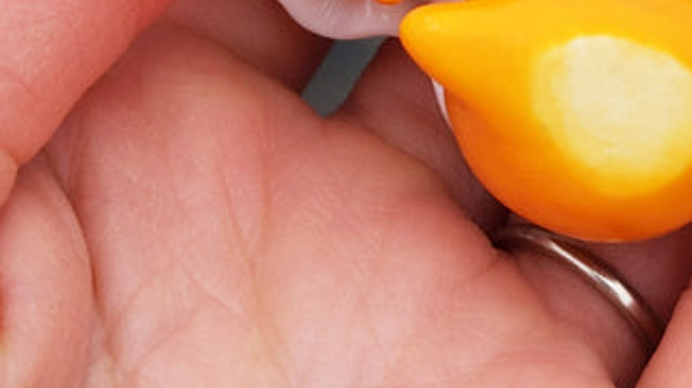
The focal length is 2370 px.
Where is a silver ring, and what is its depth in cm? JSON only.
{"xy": [586, 274], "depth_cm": 23.6}
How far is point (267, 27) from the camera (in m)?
0.244
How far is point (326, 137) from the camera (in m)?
0.235
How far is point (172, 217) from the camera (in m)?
0.221
